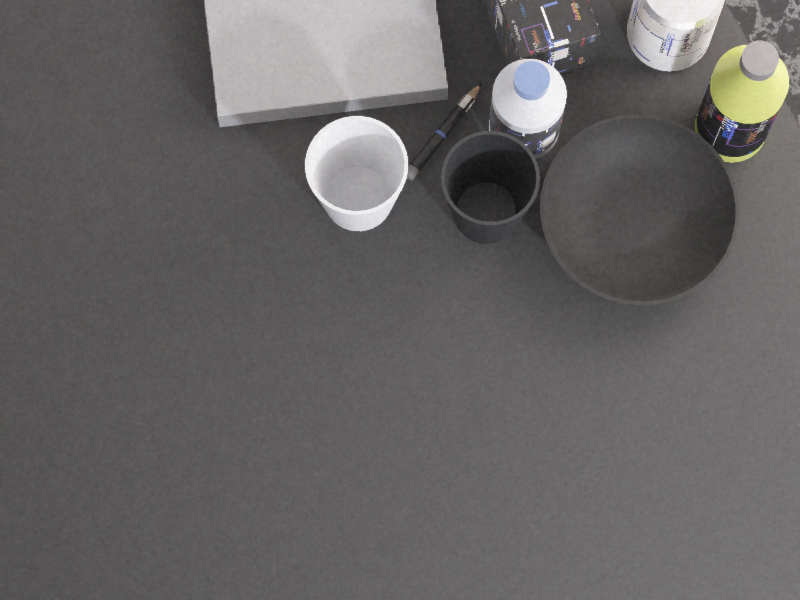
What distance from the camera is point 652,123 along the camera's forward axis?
2041mm

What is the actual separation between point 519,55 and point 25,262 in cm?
46.0

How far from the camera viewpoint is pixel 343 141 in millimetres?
2012

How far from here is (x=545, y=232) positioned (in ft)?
6.595

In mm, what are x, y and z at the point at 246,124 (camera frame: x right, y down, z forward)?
(-134, -153, 2077)

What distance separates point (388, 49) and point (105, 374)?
1.221ft

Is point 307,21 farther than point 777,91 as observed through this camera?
Yes

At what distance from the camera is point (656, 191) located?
6.752ft

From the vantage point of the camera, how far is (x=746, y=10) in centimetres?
292.2

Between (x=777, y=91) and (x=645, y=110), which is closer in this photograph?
(x=777, y=91)

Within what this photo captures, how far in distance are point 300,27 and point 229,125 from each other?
10.5 cm

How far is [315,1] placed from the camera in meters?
2.073

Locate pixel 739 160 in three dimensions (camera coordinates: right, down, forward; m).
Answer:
(0.295, -0.121, 2.066)

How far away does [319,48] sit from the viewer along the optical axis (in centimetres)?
206.2

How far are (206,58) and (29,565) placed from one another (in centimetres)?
46.9

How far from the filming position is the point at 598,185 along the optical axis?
205.9 cm
